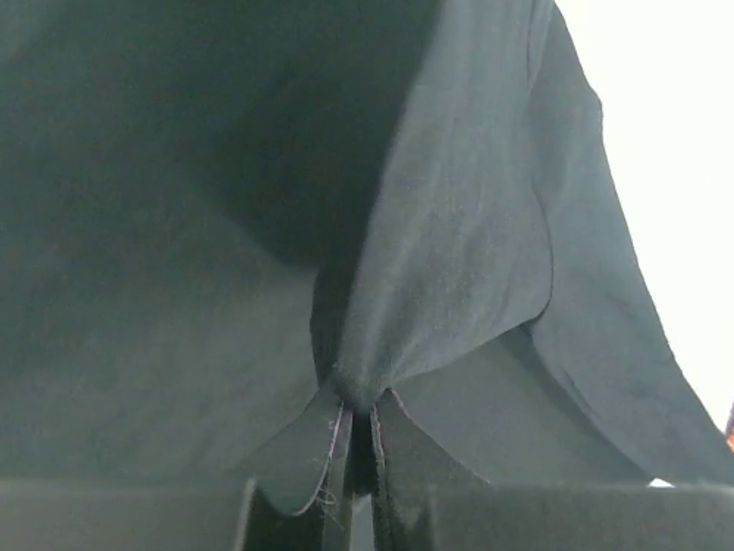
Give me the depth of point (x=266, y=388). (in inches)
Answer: Approximately 11.1in.
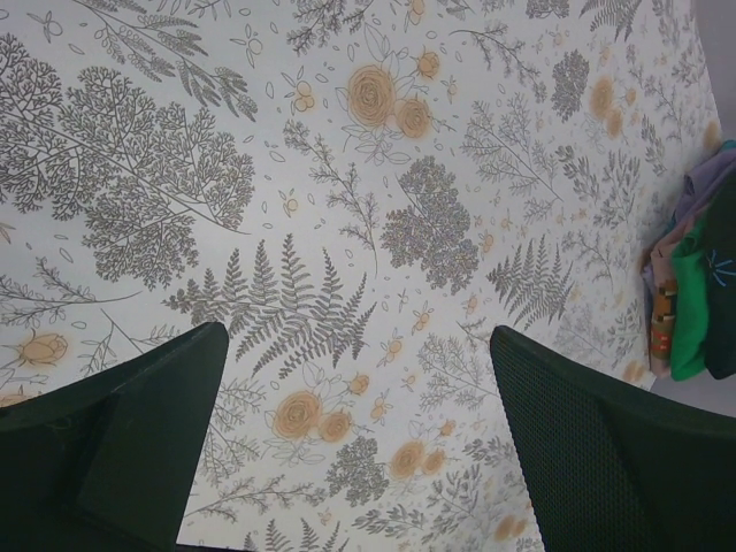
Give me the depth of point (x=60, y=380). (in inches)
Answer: Approximately 9.6in.
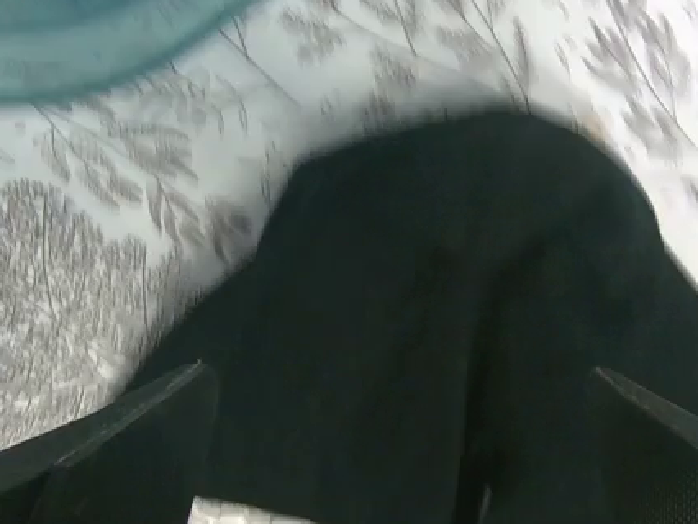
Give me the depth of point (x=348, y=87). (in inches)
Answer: Approximately 9.3in.
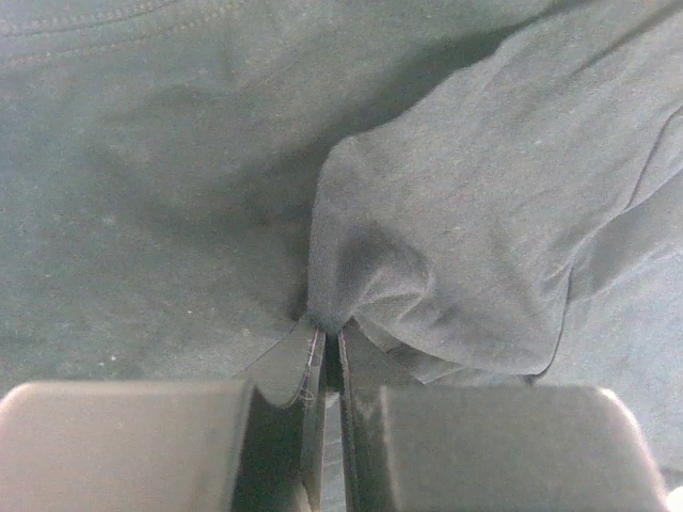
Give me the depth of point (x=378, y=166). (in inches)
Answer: Approximately 6.2in.
